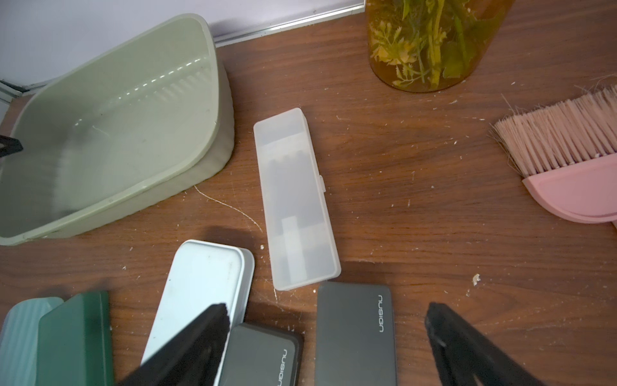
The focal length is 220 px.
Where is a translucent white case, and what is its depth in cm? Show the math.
Location: (295, 200)
Endpoints: (275, 115), (308, 284)
Span in the image = sqrt((308 - 275)^2 + (284 - 115)^2) = 172 px
True span ≈ 19.6 cm
Depth = focal length * true span / span in the image = 220 * 19.6 / 172 = 25.1 cm
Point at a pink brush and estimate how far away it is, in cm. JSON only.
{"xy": [567, 167], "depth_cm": 20.3}
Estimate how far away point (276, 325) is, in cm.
23.3
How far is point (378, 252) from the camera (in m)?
0.230
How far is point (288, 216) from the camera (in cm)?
24.2
